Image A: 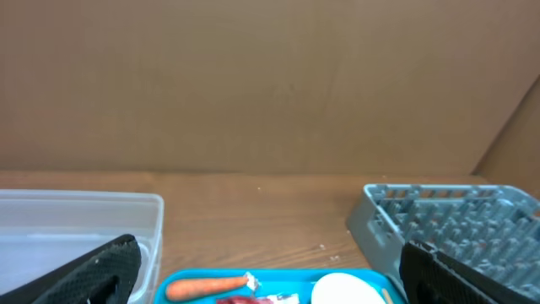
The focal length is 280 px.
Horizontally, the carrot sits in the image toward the left.
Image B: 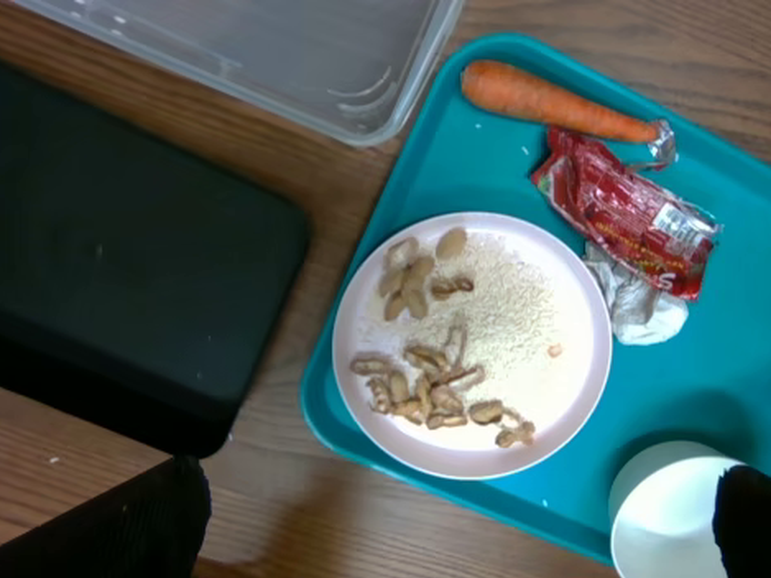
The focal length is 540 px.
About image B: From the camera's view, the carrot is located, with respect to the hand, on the right.
